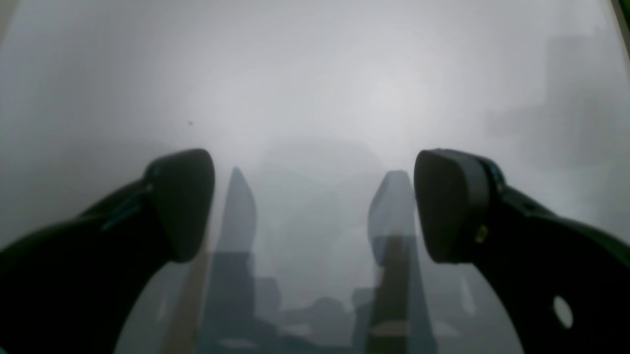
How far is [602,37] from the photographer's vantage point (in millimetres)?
122

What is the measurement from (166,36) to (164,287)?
0.422 ft

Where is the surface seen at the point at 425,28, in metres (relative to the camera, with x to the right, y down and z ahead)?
(0.051, -0.073, 0.128)

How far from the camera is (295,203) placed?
0.130 m

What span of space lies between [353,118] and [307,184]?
0.127ft

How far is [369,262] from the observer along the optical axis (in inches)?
4.97

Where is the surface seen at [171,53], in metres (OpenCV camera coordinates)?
(-0.076, -0.065, 0.136)

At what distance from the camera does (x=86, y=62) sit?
140mm

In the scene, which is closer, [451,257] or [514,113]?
[451,257]

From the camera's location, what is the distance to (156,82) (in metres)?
0.136

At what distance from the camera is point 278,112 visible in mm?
132

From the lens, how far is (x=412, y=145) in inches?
4.97

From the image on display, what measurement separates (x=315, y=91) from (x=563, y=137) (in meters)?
0.117

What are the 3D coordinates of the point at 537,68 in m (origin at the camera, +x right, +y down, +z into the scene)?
(0.101, -0.052, 0.123)

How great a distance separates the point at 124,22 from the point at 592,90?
0.766 feet

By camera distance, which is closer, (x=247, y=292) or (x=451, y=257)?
(x=451, y=257)

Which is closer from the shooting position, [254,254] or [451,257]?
[451,257]

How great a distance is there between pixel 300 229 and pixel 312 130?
49 millimetres

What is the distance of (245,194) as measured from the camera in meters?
0.132

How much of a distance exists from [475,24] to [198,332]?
0.202 metres

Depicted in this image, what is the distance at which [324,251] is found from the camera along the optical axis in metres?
0.129
